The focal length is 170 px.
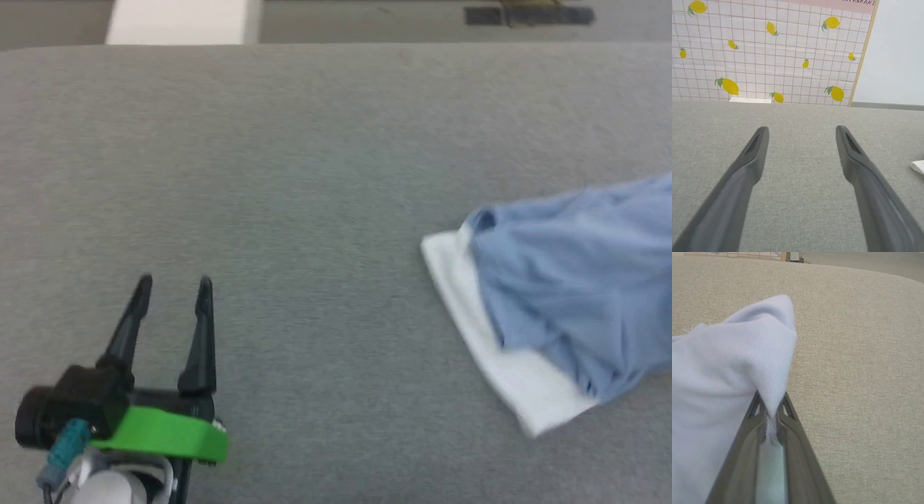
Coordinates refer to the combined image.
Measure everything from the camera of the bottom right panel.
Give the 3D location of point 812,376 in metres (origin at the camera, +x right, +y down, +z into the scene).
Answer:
(0.018, -0.002, 0.228)

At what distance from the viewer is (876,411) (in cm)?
23.2

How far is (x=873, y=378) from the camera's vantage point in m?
0.248

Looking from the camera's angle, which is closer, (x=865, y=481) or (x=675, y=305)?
(x=865, y=481)

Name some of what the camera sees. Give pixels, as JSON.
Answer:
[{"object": "garment", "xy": [698, 367]}]

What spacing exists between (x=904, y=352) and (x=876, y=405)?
100mm

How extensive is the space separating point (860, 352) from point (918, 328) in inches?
4.67

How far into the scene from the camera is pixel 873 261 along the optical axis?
3.131 feet

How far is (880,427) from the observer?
0.742 feet

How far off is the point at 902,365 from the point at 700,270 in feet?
1.169

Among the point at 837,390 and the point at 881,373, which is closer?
the point at 837,390

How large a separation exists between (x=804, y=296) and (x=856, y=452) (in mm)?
234

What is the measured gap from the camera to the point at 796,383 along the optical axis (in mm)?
219

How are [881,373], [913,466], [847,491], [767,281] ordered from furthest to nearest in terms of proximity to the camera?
[767,281] > [881,373] > [913,466] > [847,491]

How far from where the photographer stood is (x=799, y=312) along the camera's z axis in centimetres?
26.7

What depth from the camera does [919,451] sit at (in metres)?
0.228

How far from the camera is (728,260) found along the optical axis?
30.5 cm

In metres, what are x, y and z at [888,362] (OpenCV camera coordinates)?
(0.123, -0.022, 0.265)
